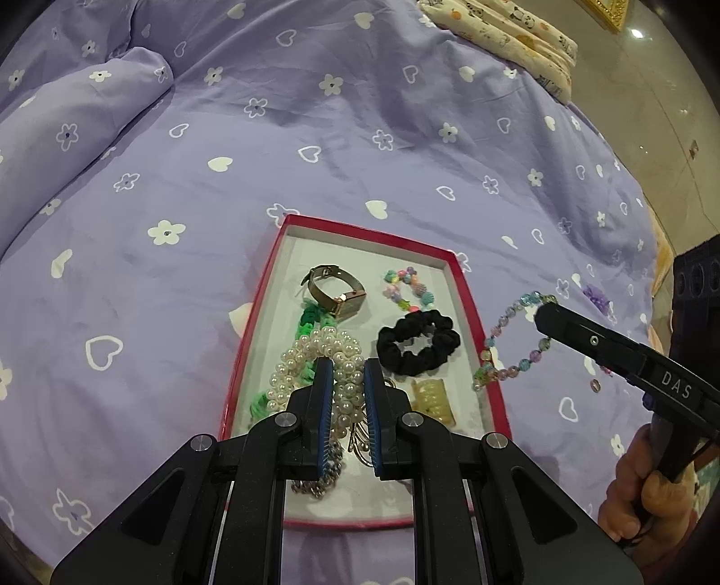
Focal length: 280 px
I wonder if the black scrunchie at <419, 342> is further away from the camera than the yellow clip at <432, 396>.
Answer: Yep.
Is the red-rimmed tray at <459, 288> more distant from the camera than 10 cm?
Answer: Yep.
is the surface at <433, 397> further away than 8 cm from cam
Answer: Yep.
How far is the surface at <299, 273> from me, looking through this camera? I need it in centimeters.
Answer: 27.8 cm.
